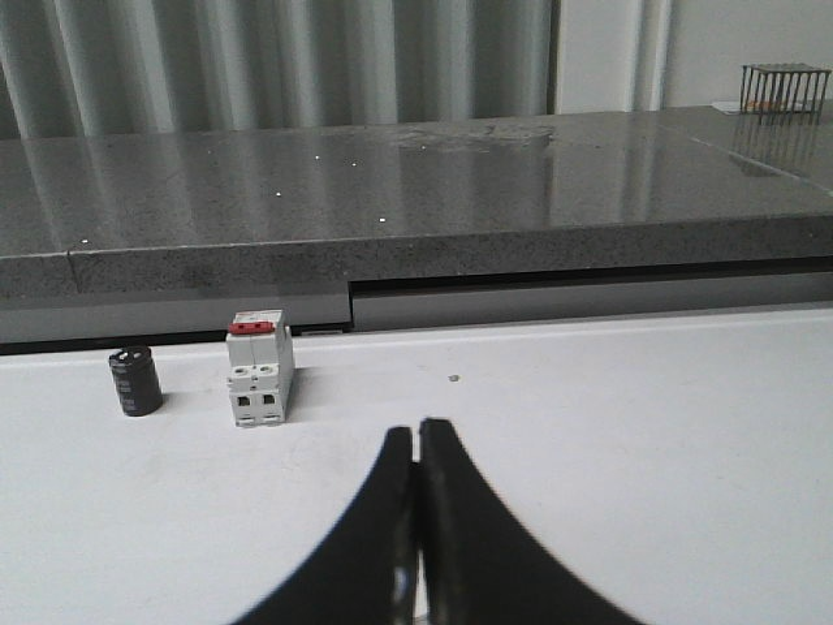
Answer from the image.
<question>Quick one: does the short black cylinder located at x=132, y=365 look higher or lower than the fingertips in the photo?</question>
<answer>higher</answer>
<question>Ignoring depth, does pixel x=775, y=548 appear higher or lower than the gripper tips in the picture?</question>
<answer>lower</answer>
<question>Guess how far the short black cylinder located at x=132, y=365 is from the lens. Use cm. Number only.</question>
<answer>47.2</answer>
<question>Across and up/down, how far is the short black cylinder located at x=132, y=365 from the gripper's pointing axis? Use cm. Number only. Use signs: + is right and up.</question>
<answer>(-21.1, -14.1)</answer>
